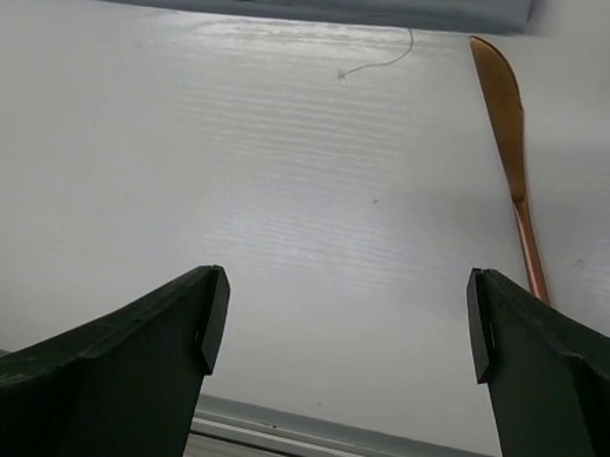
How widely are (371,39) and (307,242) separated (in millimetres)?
107

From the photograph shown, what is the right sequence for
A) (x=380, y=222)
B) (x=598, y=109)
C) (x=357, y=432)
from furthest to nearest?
(x=357, y=432) → (x=380, y=222) → (x=598, y=109)

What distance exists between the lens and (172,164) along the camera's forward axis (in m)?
0.298

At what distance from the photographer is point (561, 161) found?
0.229m

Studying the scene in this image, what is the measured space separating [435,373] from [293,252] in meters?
0.099

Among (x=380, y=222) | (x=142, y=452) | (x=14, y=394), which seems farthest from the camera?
(x=380, y=222)

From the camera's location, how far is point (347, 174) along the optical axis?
266 millimetres

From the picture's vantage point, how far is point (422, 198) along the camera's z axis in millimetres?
257

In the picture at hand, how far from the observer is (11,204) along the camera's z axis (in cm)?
34.7

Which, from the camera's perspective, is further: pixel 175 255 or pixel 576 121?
pixel 175 255

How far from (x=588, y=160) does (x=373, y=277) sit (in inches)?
4.64

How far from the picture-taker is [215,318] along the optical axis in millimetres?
154

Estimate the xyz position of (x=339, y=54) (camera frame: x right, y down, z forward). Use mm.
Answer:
(16, -81, 249)

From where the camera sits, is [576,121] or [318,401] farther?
[318,401]

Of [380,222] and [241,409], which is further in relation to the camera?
[241,409]

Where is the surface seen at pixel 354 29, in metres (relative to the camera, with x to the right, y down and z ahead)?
(0.023, -0.091, 0.243)

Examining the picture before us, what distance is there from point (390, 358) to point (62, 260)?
207 millimetres

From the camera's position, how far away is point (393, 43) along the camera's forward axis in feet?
0.784

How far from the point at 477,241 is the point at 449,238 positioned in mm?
13

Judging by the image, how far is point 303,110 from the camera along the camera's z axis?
264 mm

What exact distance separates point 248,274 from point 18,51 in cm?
17.5

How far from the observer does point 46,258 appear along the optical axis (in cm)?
35.1

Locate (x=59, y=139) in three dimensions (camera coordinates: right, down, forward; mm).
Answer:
(-137, -50, 319)
